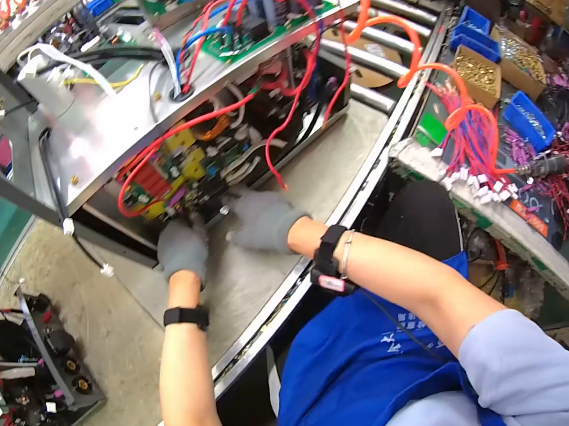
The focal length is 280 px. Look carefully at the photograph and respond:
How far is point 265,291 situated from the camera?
0.44m

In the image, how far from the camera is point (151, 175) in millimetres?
304

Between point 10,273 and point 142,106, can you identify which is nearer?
point 142,106

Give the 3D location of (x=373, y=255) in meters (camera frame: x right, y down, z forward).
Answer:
(0.104, 0.050, 0.309)

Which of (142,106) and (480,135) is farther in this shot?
(480,135)

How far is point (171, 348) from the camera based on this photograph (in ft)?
0.97

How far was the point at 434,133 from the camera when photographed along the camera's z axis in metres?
0.49

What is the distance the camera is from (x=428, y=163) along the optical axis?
46.9cm

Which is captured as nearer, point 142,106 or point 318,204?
point 142,106

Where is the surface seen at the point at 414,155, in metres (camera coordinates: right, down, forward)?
(0.250, -0.105, 0.477)

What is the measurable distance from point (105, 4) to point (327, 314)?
1.78m

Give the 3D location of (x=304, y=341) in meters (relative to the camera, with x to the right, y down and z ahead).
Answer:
(0.043, 0.241, 0.483)

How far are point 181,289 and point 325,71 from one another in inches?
18.80

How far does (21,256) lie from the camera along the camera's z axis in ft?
1.61

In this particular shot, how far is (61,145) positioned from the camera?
0.854ft

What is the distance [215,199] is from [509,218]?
0.58m

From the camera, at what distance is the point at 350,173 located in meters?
0.51

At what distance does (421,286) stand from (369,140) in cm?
34.6

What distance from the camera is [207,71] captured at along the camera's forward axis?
26.8cm

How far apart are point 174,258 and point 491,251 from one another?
892 millimetres

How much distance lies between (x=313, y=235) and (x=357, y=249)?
0.214ft
